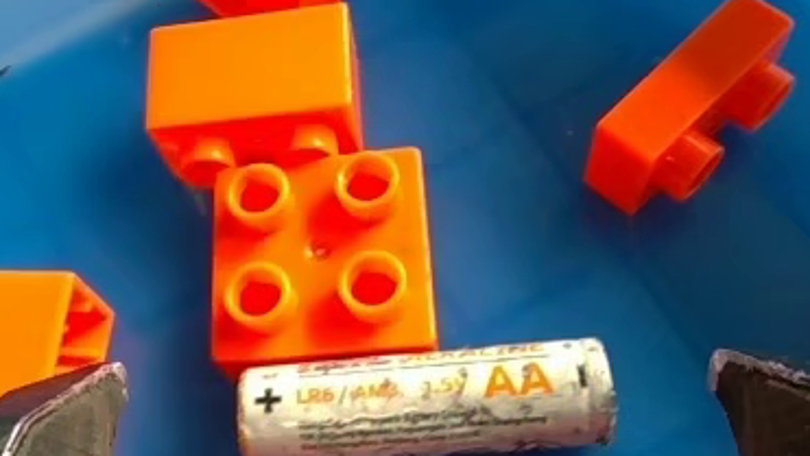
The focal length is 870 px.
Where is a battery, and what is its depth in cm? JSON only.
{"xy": [531, 396], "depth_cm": 10.6}
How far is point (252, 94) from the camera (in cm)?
12.4
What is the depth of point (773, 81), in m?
0.12
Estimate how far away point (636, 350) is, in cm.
11.7
